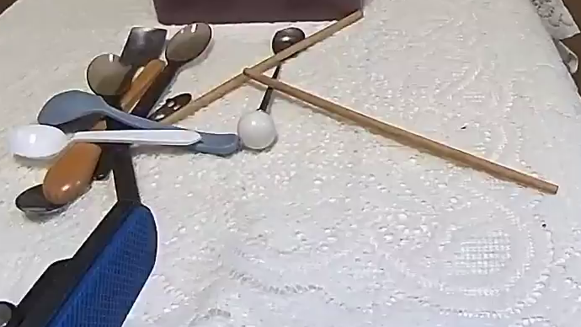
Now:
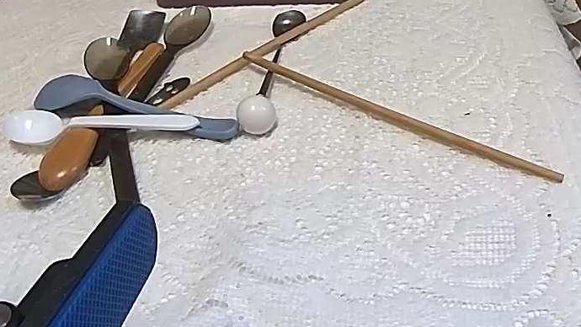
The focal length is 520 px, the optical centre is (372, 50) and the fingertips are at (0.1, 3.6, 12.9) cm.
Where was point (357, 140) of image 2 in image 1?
[355, 154]
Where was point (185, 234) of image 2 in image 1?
[187, 247]
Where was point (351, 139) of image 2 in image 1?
[349, 153]
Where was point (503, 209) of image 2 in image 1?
[497, 220]
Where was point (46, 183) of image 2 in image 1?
[50, 196]
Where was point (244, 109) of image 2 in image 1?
[244, 125]
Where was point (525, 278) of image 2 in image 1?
[520, 287]
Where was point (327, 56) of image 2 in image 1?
[325, 72]
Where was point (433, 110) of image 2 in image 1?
[429, 125]
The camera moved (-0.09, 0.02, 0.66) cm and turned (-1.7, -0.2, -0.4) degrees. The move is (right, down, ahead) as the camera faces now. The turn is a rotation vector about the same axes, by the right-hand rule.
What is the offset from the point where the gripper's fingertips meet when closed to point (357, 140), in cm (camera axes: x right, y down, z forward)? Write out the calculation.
In image 1: (355, 154)
Lens distortion: small
With the camera's turn undone = (355, 154) rotated by (1.7, 0.2, 0.4) degrees = (356, 138)
Shift in y = 138 - 140 = -2 px, too small to triangulate
Depth ≈ 26.9 cm
Right of the camera = (x - centre x) · depth / focal length = (357 - 372) · 26.9 / 520 = -0.8 cm
Down from the camera = (y - centre y) · depth / focal length = (140 - 50) · 26.9 / 520 = 4.7 cm
Offset = (right, down, depth) - fingertips = (-0.8, 4.7, 26.9) - (0.1, 3.6, 12.9) = (-0.9, 1.1, 14.0) cm
Between the fingers? no
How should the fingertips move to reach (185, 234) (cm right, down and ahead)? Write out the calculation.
In image 1: (187, 247)
Lens distortion: too large to triangulate
Depth ≈ 21.4 cm
Right of the camera ≈ -8.5 cm
Down from the camera ≈ 8.3 cm
Offset = (right, down, depth) - fingertips = (-8.5, 8.3, 21.4) - (0.1, 3.6, 12.9) = (-8.6, 4.7, 8.5) cm
Between the fingers? no
